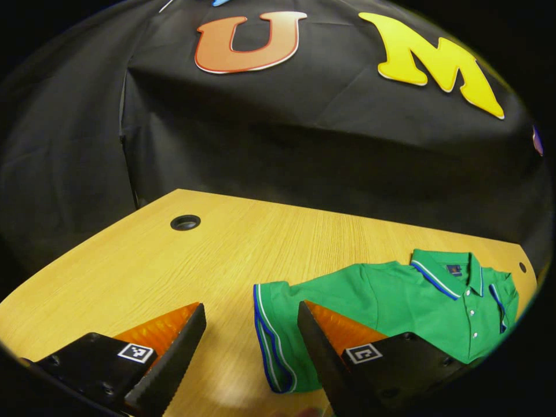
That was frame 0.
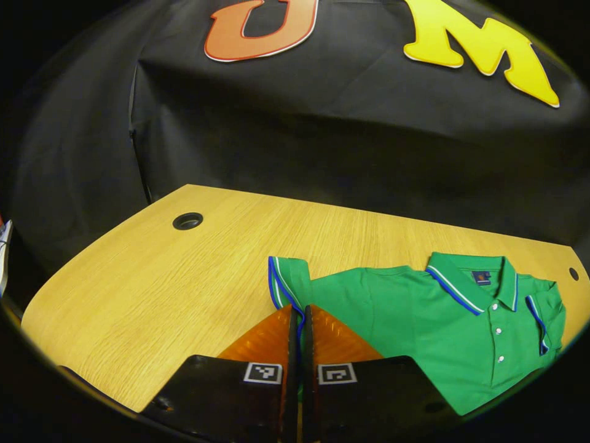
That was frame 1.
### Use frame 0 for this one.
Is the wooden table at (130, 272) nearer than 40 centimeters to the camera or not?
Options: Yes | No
Yes

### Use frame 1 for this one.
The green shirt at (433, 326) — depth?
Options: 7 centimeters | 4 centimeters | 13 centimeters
13 centimeters

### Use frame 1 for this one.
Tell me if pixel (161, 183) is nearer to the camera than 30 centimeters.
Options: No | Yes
No

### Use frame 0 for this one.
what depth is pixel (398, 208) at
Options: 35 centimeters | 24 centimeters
35 centimeters

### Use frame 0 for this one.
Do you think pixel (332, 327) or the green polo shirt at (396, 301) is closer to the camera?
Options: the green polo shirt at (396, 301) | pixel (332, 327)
pixel (332, 327)

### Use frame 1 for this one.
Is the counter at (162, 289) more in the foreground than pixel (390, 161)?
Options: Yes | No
Yes

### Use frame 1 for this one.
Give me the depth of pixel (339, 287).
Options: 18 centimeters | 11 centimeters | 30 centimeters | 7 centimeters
18 centimeters

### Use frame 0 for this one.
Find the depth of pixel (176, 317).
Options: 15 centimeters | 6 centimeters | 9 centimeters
9 centimeters

